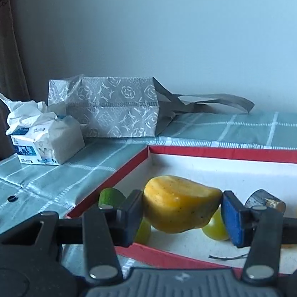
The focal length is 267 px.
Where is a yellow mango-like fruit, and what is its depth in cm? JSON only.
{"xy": [180, 203], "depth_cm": 12.5}
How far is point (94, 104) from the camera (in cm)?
55.4
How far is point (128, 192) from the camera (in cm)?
35.5
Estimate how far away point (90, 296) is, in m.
0.047
